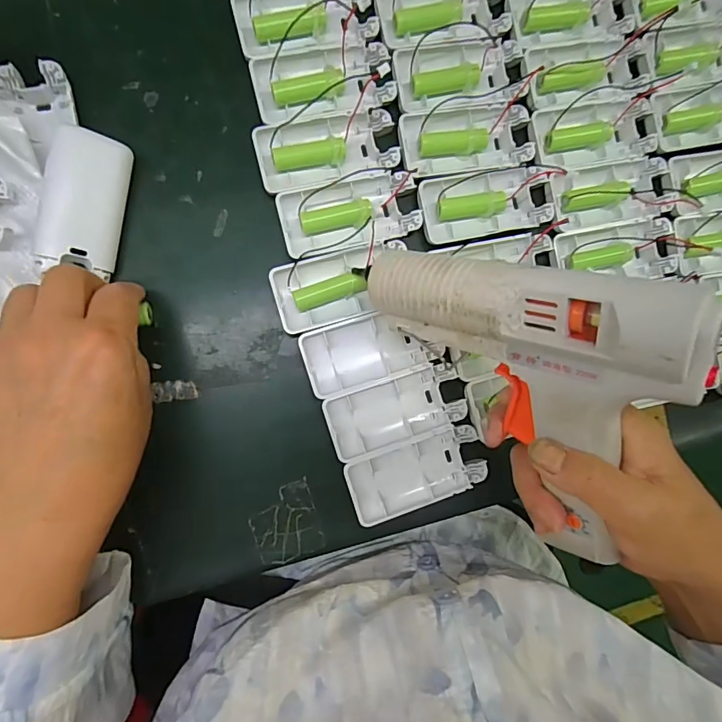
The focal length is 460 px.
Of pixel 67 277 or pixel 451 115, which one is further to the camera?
pixel 451 115

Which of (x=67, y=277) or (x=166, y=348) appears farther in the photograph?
(x=166, y=348)

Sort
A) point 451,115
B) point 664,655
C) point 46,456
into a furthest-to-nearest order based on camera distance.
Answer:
point 451,115 → point 664,655 → point 46,456

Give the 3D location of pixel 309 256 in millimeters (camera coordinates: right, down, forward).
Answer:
(-34, -70, 306)

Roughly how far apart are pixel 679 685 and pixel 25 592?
303 mm

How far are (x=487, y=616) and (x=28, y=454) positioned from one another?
224 mm

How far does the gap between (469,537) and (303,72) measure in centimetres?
36.8

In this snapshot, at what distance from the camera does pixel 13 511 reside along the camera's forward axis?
0.200m

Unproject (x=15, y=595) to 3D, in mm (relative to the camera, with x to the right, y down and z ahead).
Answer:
(-147, 100, 197)

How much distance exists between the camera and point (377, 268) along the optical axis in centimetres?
27.3

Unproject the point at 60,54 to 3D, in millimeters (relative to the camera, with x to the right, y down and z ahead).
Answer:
(-196, -200, 300)

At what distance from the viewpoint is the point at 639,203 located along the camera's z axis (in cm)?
34.5

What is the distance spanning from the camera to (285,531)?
0.314 m

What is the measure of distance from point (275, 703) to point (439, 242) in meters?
0.276

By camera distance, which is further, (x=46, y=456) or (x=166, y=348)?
(x=166, y=348)

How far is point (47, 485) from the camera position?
8.05 inches

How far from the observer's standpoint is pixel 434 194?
0.321 meters

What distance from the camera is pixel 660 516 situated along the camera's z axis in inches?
8.36

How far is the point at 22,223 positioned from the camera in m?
0.286

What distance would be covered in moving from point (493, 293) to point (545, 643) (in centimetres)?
17.5

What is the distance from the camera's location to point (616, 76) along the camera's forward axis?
346mm

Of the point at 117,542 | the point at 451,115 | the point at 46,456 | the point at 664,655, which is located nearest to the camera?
the point at 46,456

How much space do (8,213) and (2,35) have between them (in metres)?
0.117
